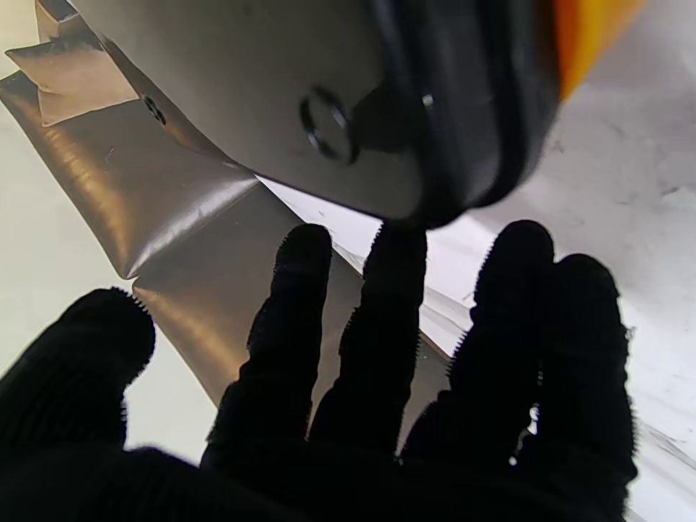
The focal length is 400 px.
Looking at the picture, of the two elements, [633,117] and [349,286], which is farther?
[349,286]

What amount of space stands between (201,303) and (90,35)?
486mm

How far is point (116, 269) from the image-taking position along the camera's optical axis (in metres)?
0.407

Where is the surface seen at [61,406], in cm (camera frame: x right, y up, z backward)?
(-5.6, -2.8, -7.3)

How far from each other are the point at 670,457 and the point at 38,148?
26.14 inches

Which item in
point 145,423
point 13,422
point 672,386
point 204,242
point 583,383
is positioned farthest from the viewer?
point 204,242

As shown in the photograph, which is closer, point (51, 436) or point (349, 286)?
point (51, 436)

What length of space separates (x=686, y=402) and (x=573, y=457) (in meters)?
0.124

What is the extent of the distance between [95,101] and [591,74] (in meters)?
0.598

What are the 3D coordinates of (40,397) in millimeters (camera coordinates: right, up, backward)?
(-59, -26, -72)

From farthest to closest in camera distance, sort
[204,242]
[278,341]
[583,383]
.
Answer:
[204,242], [278,341], [583,383]

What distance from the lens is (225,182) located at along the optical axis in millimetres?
461

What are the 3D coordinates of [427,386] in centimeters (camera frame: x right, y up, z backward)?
(7.1, -11.4, -36.1)

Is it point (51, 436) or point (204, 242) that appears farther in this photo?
point (204, 242)

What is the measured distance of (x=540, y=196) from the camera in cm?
15.2

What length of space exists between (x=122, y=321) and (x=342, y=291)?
0.300 metres

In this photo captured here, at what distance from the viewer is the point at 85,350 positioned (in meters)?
0.087

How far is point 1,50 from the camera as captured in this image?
558 mm

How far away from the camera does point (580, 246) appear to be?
153 mm

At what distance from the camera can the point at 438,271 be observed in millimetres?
261

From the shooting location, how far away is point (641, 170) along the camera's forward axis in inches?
4.58

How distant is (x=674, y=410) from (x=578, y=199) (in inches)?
4.40

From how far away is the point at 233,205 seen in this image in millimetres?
448
